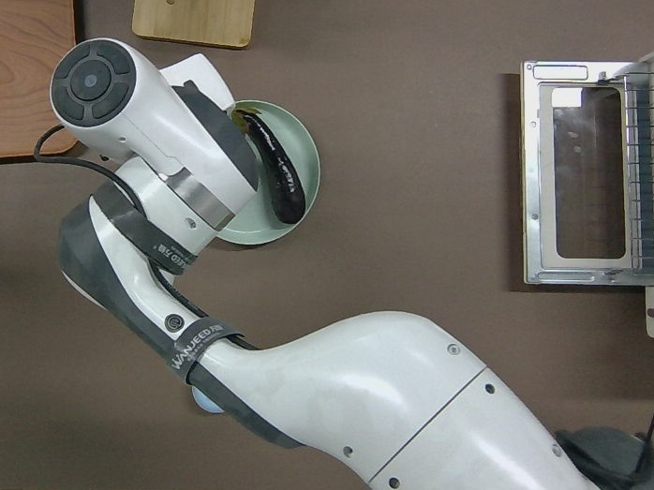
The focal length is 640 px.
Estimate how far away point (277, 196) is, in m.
0.806
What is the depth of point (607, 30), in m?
0.876
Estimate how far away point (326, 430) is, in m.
0.410
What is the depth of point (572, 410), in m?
0.830
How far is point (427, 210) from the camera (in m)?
0.848
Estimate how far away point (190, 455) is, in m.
0.820
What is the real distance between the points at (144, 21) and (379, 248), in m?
0.438
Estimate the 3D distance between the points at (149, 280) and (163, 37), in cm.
46.3
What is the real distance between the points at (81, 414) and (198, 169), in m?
0.477
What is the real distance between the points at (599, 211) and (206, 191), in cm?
61.3
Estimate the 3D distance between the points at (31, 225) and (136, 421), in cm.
28.9
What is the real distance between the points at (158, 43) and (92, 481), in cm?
57.9
